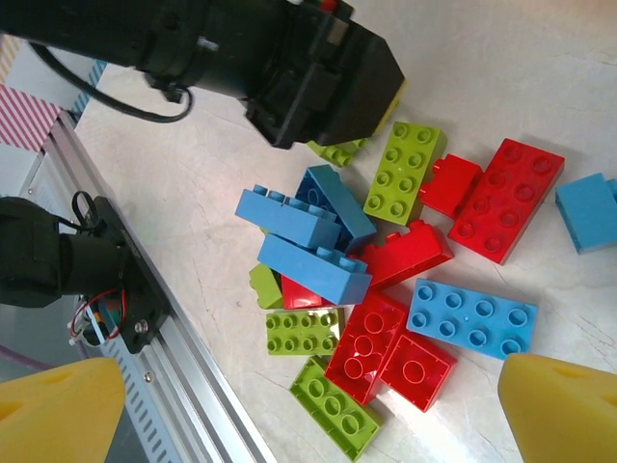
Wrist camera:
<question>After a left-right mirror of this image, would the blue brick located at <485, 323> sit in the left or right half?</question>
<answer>left</answer>
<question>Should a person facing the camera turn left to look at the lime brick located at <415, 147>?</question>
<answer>yes</answer>
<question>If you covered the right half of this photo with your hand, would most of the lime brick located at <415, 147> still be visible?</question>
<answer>no</answer>
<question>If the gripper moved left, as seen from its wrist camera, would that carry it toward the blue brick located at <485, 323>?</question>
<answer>no</answer>
